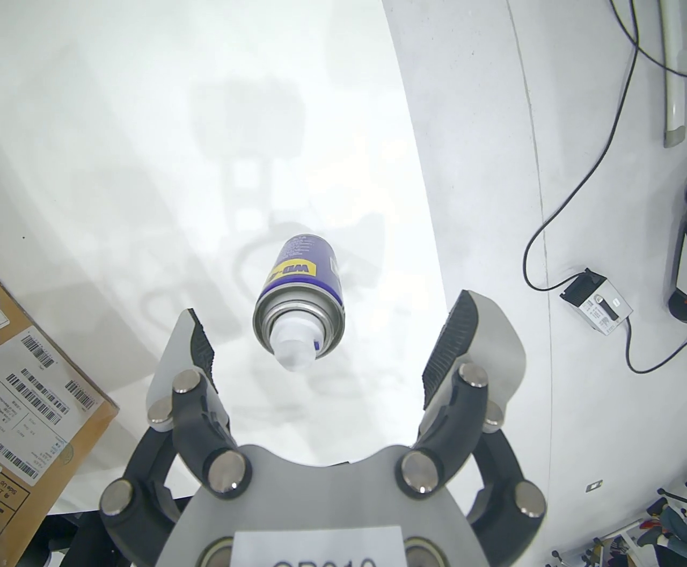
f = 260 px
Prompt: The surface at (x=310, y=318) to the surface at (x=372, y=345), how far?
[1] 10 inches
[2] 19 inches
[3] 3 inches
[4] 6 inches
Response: [4]

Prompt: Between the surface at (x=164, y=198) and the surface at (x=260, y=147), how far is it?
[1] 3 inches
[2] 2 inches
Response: [1]

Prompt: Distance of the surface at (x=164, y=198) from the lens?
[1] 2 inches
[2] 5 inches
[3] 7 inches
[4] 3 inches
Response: [3]

